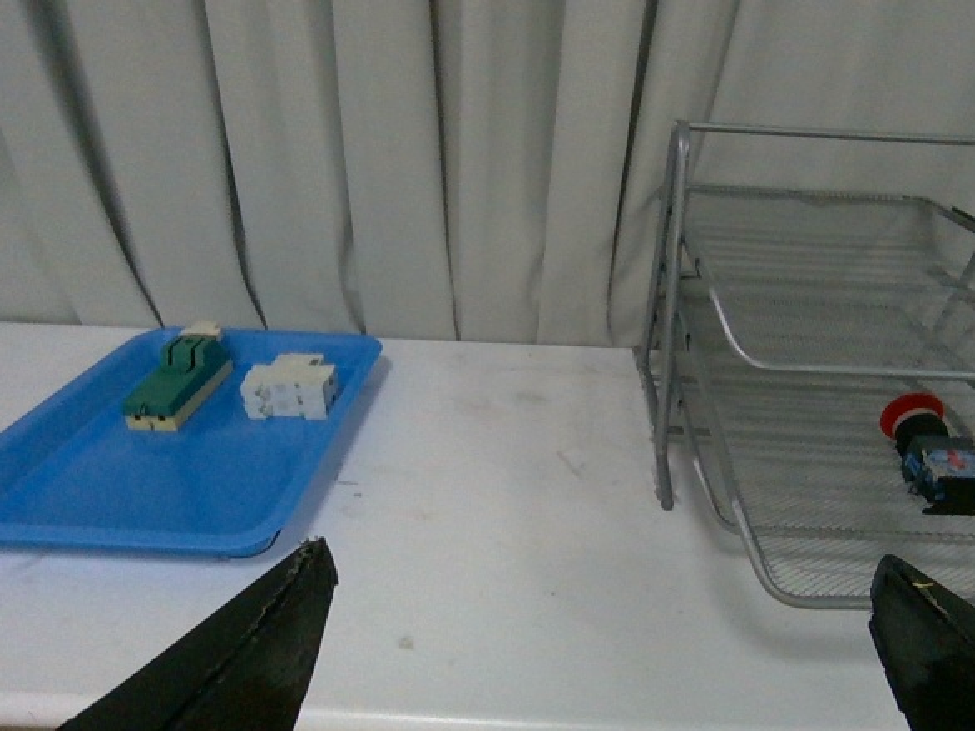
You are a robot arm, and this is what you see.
Are my finger tips less than 0.1 m off from the rack at (767, 362)?
Options: Yes | No
No
